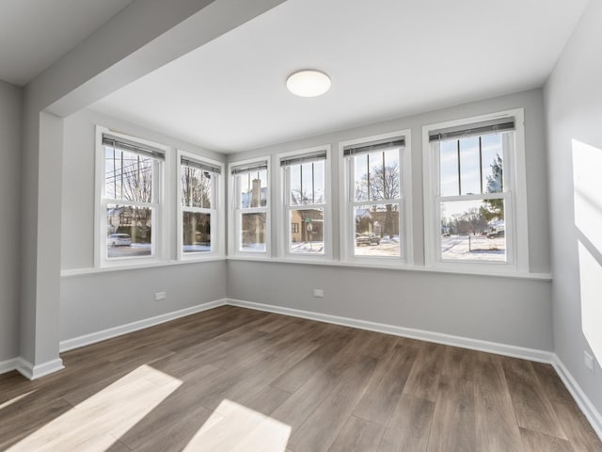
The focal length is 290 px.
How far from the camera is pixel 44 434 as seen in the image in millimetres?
1760

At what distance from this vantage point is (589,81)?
1823 millimetres

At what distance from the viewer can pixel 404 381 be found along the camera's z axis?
238 centimetres

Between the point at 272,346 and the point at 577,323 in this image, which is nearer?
the point at 577,323

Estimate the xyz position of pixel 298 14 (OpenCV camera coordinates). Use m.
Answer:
(-0.02, -1.35, 1.85)

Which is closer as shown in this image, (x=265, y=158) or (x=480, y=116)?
(x=480, y=116)

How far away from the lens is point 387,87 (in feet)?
9.17

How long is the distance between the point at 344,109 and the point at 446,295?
7.73ft

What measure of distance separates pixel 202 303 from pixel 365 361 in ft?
9.13

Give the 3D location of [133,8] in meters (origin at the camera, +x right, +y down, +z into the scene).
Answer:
(-1.01, -1.30, 1.74)

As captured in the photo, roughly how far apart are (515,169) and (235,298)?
4.18 metres

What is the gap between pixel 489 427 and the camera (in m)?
1.82

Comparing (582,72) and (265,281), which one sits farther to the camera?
(265,281)

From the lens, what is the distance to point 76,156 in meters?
3.12

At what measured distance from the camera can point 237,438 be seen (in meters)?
1.74

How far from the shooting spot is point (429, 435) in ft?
5.78

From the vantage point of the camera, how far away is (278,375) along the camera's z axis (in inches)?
98.5

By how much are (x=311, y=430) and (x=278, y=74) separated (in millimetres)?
2722

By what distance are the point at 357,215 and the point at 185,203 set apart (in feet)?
8.38

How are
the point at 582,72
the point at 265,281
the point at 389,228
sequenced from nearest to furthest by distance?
the point at 582,72, the point at 389,228, the point at 265,281

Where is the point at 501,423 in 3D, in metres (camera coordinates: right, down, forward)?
(1.29, 1.27, 1.86)

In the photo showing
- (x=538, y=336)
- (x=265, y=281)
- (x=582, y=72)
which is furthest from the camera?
(x=265, y=281)

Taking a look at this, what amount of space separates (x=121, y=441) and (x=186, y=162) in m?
3.50
